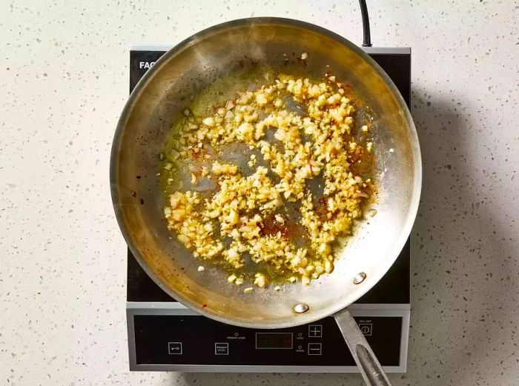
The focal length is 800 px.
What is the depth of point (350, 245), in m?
0.829
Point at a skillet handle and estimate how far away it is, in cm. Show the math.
Location: (361, 350)
Endpoints: (339, 311), (380, 385)
Apparent size = √((380 − 339)² + (385 − 311)²) = 85 px
True size ≈ 8.0 cm
Distance from the camera = focal length × true size / apparent size = 800 × 8.0 / 85 = 75.3 cm
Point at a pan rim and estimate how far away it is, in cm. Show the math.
Location: (205, 35)
Endpoints: (132, 92), (401, 248)
Apparent size = √((401 − 132)² + (248 − 92)²) = 311 px
True size ≈ 30.2 cm
Distance from the camera = focal length × true size / apparent size = 800 × 30.2 / 311 = 77.7 cm
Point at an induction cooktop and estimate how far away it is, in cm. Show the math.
Location: (255, 347)
Endpoints: (130, 353), (408, 247)
Apparent size = √((408 − 130)² + (353 − 247)²) = 298 px
True size ≈ 30.2 cm
Distance from the camera = focal length × true size / apparent size = 800 × 30.2 / 298 = 81.1 cm
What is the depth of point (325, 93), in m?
0.823
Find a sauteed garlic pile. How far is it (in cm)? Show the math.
Location: (273, 181)
Endpoints: (207, 259), (346, 87)
Apparent size = √((346 − 207)² + (259 − 87)²) = 221 px
True size ≈ 22.8 cm
Distance from the camera = focal length × true size / apparent size = 800 × 22.8 / 221 = 82.5 cm
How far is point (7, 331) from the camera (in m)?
0.853
